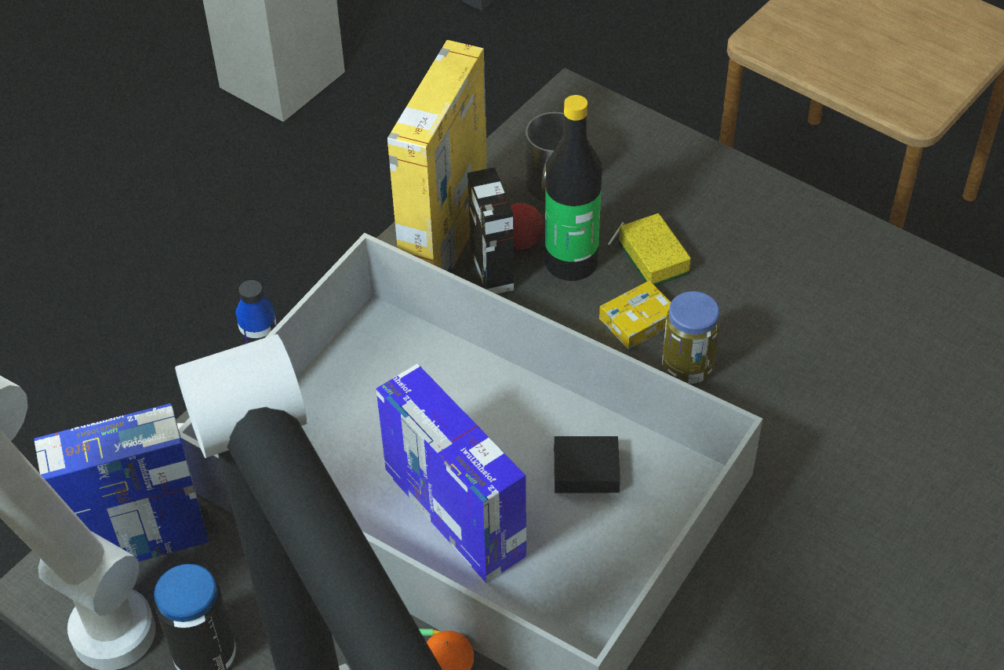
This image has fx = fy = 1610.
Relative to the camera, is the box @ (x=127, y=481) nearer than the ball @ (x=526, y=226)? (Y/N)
Y
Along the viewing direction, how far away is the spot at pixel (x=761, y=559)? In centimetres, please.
The camera is separated from the spot at pixel (x=761, y=559) by 198 cm.
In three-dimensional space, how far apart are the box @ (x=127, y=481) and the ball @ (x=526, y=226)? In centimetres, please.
Between the box @ (x=127, y=481) and the ball @ (x=526, y=226), the distance is 70 cm.
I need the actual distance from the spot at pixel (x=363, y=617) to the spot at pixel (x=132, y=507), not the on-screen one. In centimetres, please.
The straight-line distance between the spot at pixel (x=363, y=617) and the spot at pixel (x=132, y=507) is 71 cm.
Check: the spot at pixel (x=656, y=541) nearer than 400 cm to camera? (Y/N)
Y
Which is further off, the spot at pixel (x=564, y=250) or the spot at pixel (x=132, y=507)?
As for the spot at pixel (x=564, y=250) and the spot at pixel (x=132, y=507), the farther away is the spot at pixel (x=564, y=250).
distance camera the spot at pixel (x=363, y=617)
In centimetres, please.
Seen from the camera, the spot at pixel (x=363, y=617) lies at a depth of 128 cm.
